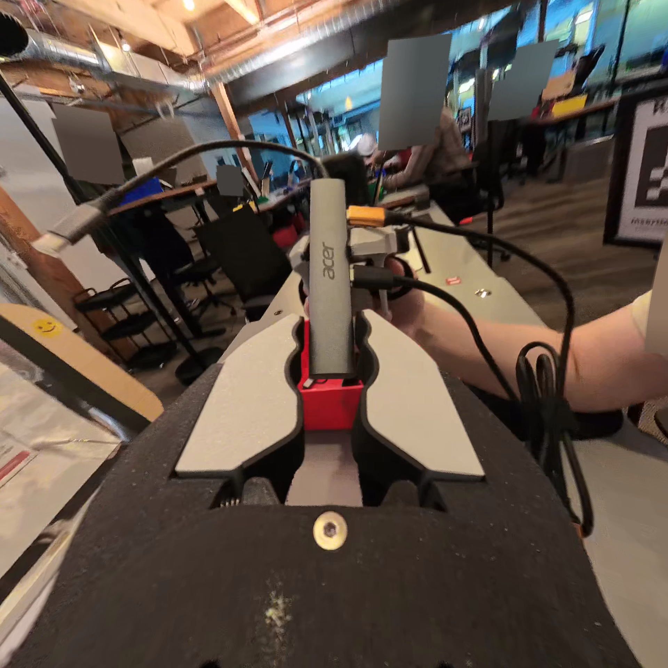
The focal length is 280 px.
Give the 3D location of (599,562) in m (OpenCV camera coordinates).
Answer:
(0.243, 0.209, 0.256)

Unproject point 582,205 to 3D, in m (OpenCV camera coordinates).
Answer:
(2.446, -1.270, 2.761)

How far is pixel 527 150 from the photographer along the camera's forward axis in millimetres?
4076

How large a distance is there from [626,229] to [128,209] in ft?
8.57

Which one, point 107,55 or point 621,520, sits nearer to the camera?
point 621,520

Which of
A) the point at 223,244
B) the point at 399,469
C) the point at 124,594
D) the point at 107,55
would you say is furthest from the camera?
the point at 107,55

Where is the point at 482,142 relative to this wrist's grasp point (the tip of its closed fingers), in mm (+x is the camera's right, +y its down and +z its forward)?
(794, -1014, 1350)

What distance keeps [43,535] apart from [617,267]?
2.66 metres

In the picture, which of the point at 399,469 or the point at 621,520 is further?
the point at 621,520

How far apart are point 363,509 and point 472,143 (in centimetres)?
189.9

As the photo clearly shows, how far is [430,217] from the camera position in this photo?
1454 millimetres

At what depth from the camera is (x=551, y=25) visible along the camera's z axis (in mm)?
4340

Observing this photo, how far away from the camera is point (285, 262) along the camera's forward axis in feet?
5.67

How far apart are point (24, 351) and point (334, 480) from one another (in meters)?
0.39

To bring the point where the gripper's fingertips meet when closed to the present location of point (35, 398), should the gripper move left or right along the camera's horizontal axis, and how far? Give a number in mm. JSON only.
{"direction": "left", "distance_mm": 314}

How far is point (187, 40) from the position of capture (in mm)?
4511

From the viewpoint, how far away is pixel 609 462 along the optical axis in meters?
0.32

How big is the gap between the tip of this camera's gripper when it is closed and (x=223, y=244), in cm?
145.6

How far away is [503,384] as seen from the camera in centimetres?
34.6

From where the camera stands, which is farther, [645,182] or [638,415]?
[645,182]

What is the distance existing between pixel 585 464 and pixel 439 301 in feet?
1.45

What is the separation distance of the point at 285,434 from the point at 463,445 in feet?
0.14

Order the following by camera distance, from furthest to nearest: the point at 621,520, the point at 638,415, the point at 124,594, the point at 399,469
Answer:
the point at 638,415 → the point at 621,520 → the point at 399,469 → the point at 124,594

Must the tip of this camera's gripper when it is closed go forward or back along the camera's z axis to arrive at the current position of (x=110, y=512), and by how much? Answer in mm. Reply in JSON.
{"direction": "back", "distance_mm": 89}

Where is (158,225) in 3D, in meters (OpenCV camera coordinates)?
(-1.588, -0.977, 2.536)

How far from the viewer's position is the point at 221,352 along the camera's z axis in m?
2.19

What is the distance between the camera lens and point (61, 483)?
283mm
